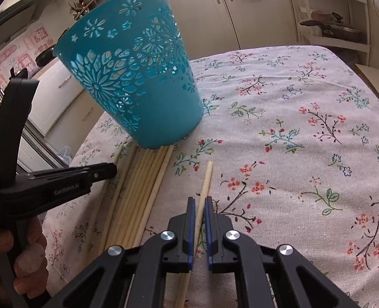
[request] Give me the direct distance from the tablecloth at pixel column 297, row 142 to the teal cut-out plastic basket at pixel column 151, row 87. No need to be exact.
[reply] 5in
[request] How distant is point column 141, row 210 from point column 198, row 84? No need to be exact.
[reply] 8in
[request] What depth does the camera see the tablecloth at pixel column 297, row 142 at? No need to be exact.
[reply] 5in
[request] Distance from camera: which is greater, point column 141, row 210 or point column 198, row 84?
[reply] point column 198, row 84
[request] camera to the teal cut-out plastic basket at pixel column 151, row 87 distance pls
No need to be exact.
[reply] 5in
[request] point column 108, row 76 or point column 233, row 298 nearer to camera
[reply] point column 233, row 298
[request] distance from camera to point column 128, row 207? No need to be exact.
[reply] 6in
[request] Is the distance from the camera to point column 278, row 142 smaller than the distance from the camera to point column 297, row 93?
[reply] yep
